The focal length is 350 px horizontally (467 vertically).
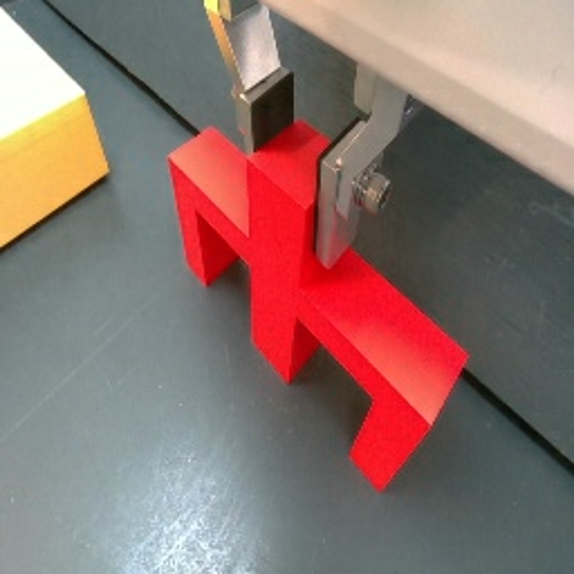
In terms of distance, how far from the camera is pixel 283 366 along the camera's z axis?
0.193 m

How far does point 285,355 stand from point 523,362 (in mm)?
127

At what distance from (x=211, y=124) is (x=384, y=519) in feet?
0.784

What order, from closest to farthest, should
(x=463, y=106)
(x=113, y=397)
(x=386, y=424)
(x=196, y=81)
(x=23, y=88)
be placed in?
(x=463, y=106), (x=386, y=424), (x=113, y=397), (x=23, y=88), (x=196, y=81)

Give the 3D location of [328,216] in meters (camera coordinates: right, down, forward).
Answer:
(0.017, -0.018, 0.122)

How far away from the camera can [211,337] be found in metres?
0.210

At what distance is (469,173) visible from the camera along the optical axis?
0.194 m

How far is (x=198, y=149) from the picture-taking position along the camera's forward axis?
18.9 cm

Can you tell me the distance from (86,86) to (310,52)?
0.226 metres

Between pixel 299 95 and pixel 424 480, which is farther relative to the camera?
pixel 299 95

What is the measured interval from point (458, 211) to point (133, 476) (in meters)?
0.203

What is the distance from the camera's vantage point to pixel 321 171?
113 millimetres

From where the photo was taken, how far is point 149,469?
17.3 cm

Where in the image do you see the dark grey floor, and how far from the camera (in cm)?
(135, 449), 17.8 cm

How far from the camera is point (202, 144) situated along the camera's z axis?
19.1 cm

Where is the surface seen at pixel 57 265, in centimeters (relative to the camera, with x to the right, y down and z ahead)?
(-14.8, -1.0, 23.0)

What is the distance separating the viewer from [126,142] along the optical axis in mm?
292
